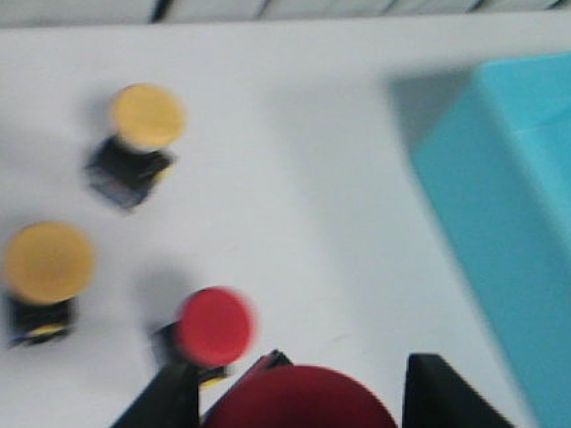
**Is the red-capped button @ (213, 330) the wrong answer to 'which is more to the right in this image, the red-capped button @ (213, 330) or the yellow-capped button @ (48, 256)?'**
no

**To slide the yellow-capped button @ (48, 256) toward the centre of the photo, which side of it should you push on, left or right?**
left

